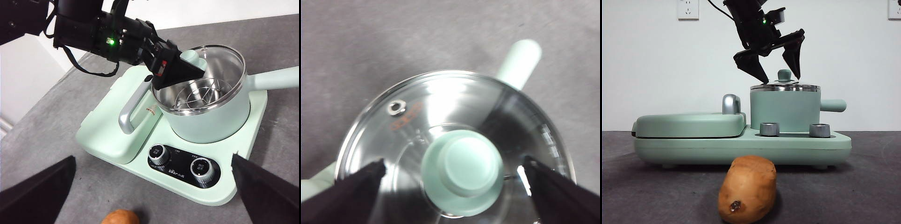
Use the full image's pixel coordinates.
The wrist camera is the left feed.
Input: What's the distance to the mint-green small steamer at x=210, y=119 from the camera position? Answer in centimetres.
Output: 31.9 centimetres.
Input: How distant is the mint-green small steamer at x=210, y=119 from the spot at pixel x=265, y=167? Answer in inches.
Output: 5.4 inches.
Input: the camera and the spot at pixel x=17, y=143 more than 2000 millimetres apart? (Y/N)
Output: N.
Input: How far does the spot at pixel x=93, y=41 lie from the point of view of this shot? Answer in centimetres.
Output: 28.0 centimetres.
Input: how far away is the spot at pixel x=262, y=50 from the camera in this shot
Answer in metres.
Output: 0.544 metres.
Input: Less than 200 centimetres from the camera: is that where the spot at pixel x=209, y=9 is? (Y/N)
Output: Y.
